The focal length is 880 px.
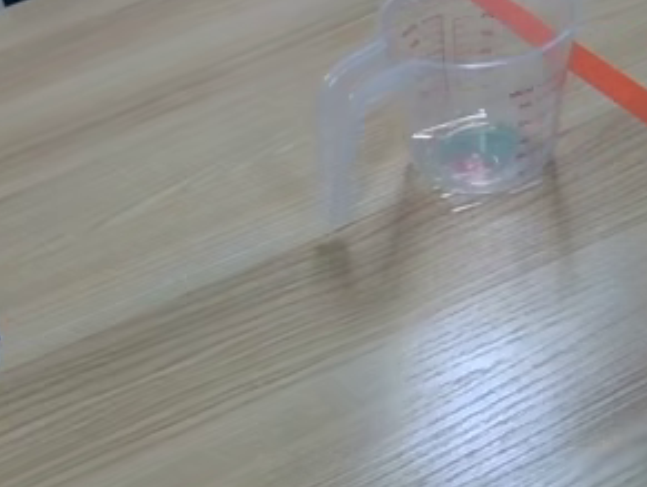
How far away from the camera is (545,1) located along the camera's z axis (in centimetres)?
42.5

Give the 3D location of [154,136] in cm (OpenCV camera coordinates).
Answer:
(-10.3, -6.4, 52.8)

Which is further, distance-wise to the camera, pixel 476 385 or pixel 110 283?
pixel 110 283

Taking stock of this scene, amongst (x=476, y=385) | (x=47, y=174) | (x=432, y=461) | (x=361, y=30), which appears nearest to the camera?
(x=432, y=461)

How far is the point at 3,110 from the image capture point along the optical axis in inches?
22.80

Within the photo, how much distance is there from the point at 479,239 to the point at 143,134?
223 mm

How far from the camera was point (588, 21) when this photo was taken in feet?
1.792

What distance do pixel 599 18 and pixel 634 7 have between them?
24 millimetres

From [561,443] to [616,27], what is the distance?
0.298 metres

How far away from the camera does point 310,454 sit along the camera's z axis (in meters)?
0.349

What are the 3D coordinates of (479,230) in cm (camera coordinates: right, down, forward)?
(7.4, -0.6, 42.9)

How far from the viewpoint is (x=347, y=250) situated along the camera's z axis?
432mm

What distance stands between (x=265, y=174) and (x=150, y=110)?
0.365 ft

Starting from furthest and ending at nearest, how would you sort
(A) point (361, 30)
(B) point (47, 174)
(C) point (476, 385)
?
(A) point (361, 30), (B) point (47, 174), (C) point (476, 385)

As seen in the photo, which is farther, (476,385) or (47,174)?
(47,174)

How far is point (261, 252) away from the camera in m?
0.439

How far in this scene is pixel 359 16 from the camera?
59.5 centimetres

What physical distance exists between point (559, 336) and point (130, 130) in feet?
0.966

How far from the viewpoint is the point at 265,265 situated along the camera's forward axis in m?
0.432

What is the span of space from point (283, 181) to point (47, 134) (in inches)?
6.76

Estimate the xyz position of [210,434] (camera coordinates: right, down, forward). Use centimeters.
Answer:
(-4.8, 8.1, 36.3)

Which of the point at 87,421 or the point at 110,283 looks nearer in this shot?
the point at 87,421

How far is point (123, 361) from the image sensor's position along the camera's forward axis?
0.399 m
